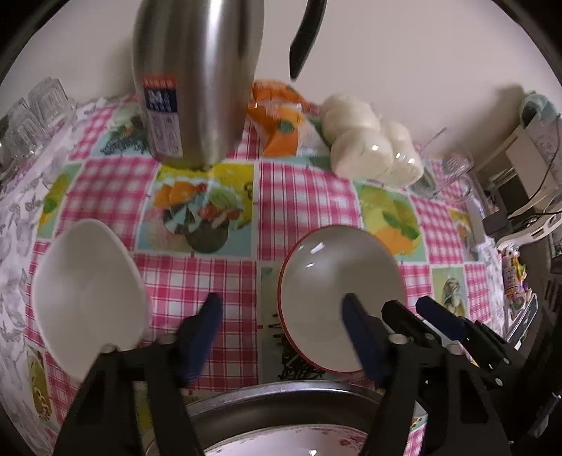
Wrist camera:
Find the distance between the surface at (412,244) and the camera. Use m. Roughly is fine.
0.26

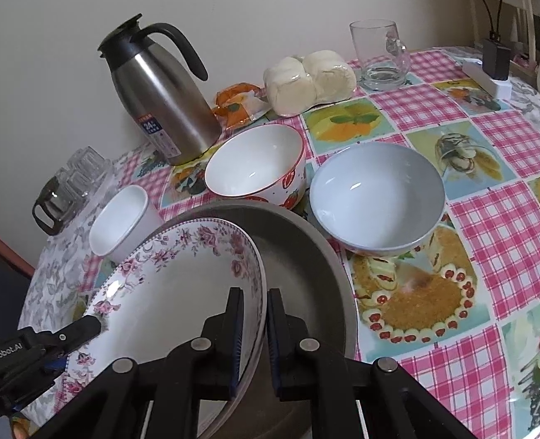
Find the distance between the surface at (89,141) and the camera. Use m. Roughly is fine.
0.57

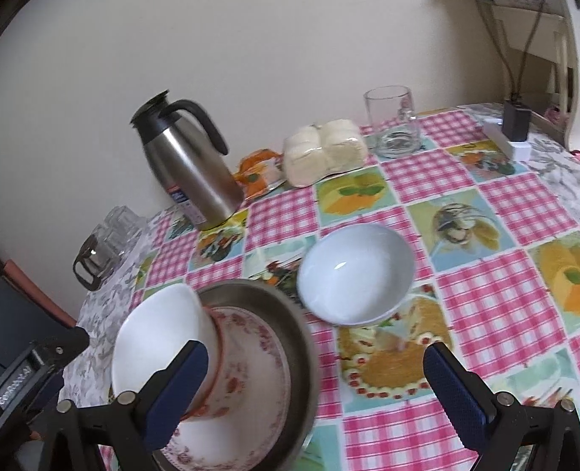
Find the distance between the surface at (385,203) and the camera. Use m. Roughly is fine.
0.35

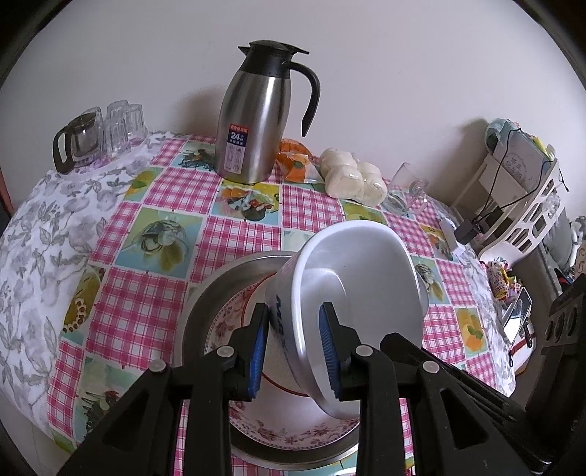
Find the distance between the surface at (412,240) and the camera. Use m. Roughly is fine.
0.46

